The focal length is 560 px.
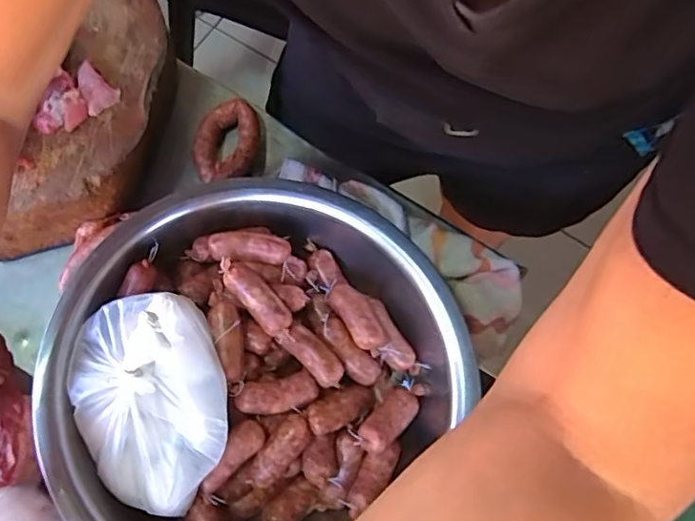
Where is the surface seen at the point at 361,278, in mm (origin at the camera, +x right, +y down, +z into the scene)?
(9, 19, 608)

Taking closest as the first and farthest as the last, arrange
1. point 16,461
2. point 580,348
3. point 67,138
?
point 580,348 → point 16,461 → point 67,138

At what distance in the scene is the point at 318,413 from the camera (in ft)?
1.721

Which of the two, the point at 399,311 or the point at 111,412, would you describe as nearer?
the point at 111,412

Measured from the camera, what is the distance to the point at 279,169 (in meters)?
0.679

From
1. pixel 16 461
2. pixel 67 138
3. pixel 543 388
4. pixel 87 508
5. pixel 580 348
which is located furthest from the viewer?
pixel 67 138

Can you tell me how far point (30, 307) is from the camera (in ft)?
1.962

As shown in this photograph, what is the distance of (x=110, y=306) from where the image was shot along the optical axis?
1.614 ft

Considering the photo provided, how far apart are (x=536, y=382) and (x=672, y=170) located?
11.1cm

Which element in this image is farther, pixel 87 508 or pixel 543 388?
pixel 87 508

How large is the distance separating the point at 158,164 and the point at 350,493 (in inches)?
16.72

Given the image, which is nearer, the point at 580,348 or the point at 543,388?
the point at 580,348

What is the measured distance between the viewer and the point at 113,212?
0.595m

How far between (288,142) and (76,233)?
10.71 inches

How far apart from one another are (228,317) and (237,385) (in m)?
0.065

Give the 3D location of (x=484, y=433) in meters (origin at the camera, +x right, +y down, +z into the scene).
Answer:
(0.061, 0.081, 0.278)

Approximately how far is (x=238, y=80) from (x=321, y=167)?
93.4cm

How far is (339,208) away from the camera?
0.556m

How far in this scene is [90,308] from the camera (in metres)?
0.501

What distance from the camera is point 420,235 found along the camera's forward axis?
62.2 centimetres

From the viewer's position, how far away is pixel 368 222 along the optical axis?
554 mm

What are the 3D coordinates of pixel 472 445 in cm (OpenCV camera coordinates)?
(5.5, 8.7, 27.7)

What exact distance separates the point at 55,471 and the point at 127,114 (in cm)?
36.3
